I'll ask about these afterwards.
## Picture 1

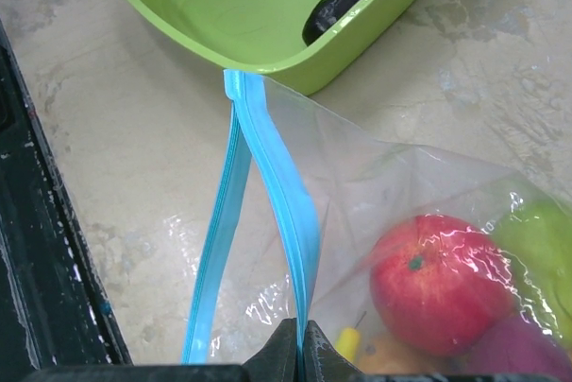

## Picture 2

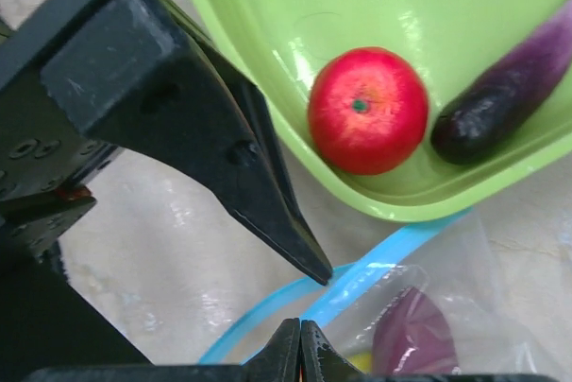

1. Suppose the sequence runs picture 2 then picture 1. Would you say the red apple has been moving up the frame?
no
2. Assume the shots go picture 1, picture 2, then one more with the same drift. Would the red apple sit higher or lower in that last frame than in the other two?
higher
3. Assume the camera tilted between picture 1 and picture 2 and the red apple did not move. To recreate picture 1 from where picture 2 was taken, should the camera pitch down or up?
up
